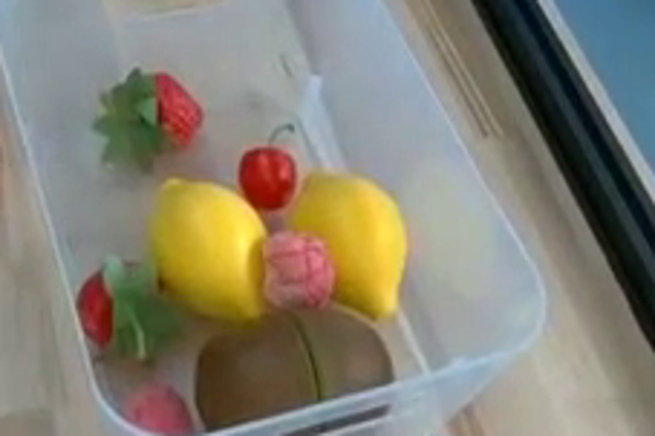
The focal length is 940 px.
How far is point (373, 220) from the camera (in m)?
0.334
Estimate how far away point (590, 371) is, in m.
0.364
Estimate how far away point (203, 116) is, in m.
0.402
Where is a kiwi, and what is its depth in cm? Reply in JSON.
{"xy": [307, 356], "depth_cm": 30.5}
